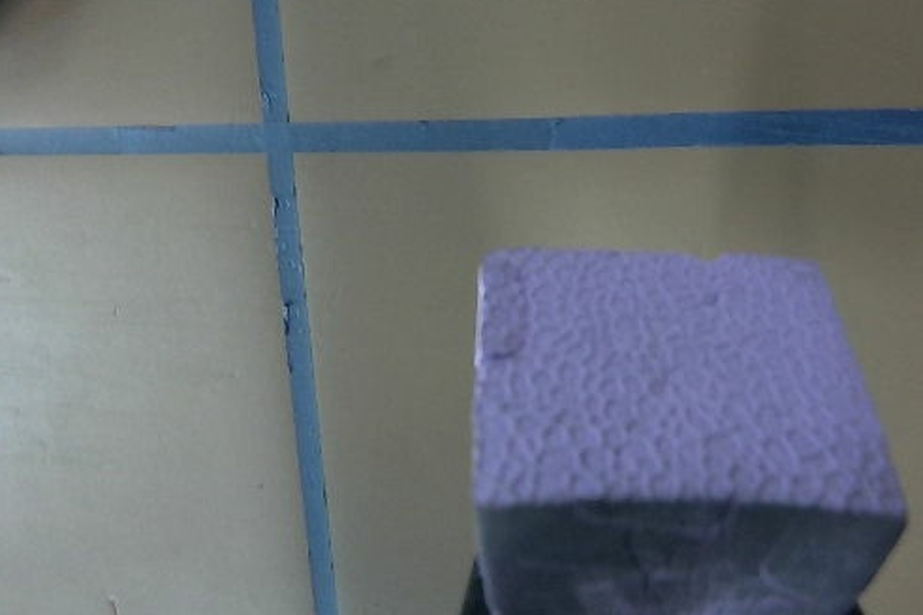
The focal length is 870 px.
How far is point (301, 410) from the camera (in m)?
0.31
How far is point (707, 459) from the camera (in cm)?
11.4
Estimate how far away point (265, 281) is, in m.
0.31
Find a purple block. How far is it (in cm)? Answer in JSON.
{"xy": [688, 499], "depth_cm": 10.9}
